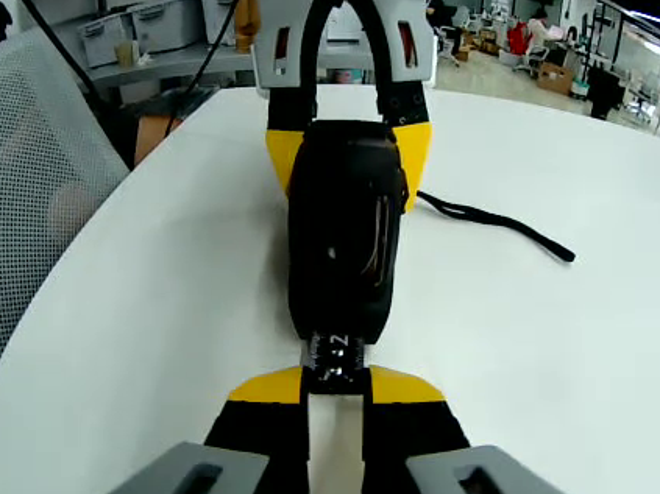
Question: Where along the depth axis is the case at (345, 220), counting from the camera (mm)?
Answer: It's about 117 mm away.

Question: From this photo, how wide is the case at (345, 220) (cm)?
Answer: Best guess: 4.1 cm.

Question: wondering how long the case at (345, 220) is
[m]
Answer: It's about 0.089 m long.

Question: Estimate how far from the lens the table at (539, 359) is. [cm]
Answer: I'd estimate 13.5 cm.

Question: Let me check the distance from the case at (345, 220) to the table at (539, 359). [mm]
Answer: ~124 mm

